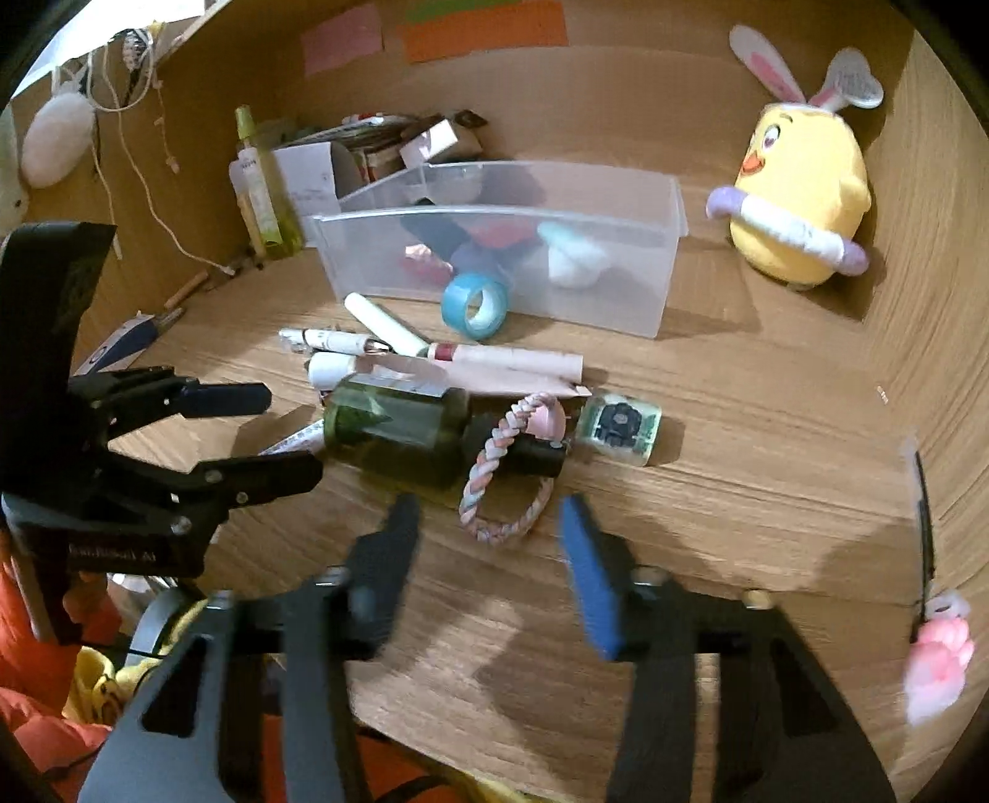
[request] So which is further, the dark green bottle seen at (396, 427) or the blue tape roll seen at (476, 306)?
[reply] blue tape roll
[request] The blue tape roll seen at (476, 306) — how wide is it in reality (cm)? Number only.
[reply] 4.1
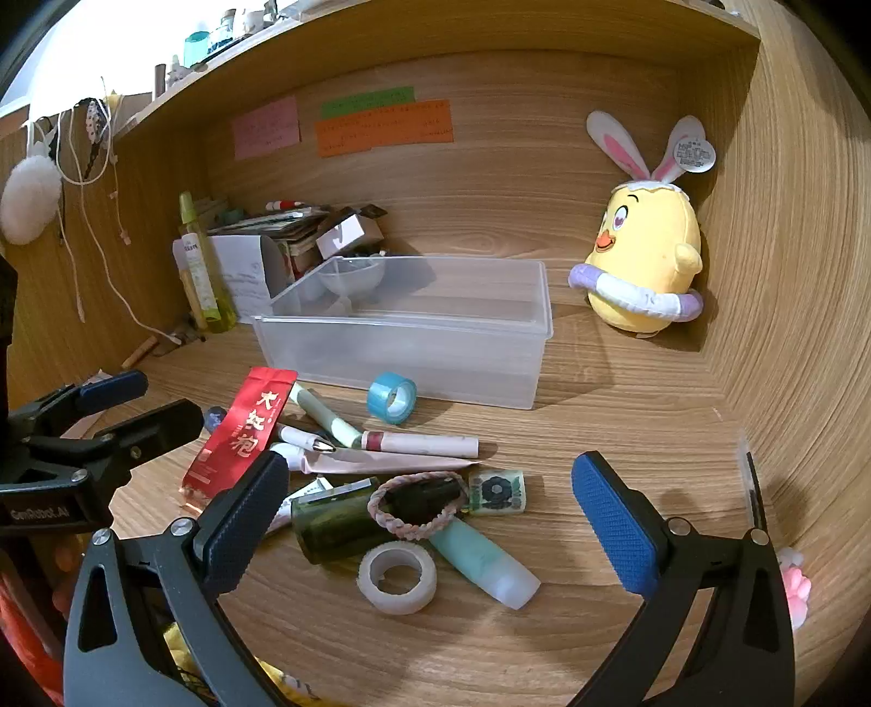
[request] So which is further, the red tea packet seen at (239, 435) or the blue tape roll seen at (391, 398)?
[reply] blue tape roll
